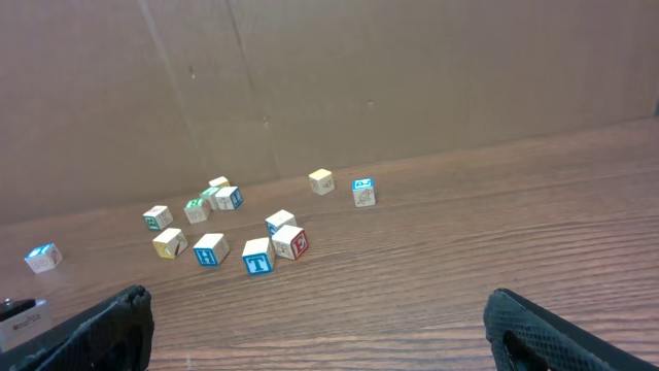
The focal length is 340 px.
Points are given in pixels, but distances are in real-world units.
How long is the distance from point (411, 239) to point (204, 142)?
437 mm

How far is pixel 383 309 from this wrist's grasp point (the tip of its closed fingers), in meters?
0.245

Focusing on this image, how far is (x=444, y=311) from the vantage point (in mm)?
302

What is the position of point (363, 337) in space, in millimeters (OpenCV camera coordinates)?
(33, 136, 296)

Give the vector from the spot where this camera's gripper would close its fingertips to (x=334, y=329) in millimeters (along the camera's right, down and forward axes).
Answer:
(7, 100, 216)

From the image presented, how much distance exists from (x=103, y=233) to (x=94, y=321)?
642 mm

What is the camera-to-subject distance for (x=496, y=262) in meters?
0.342

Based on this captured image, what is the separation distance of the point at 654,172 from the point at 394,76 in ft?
1.220

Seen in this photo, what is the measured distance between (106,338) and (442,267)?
0.332 meters

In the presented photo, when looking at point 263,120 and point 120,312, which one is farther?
point 263,120

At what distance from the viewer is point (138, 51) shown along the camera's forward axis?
1.868ft

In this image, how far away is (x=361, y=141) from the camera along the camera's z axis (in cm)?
61.5

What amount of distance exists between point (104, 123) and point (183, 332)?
0.488m

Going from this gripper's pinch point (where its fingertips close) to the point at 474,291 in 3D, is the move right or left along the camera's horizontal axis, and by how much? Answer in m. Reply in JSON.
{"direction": "right", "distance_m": 0.141}

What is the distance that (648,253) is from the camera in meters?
0.314

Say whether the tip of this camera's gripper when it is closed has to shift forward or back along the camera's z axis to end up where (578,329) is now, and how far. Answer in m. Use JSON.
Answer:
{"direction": "back", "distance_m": 0.025}

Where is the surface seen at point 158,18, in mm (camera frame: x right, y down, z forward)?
(-276, -272, 542)

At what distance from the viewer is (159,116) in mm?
623

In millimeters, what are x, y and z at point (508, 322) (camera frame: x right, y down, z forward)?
(47, 35, 85)

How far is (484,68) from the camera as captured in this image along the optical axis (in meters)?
0.544

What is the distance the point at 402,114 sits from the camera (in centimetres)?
58.8

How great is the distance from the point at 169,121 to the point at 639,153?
761mm

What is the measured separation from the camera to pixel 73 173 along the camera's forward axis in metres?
0.703

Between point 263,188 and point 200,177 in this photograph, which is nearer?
point 263,188

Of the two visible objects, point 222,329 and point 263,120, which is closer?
point 222,329

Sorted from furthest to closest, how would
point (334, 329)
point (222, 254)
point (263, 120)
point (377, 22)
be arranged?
1. point (263, 120)
2. point (377, 22)
3. point (222, 254)
4. point (334, 329)

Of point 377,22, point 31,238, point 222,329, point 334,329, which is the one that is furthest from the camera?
point 31,238
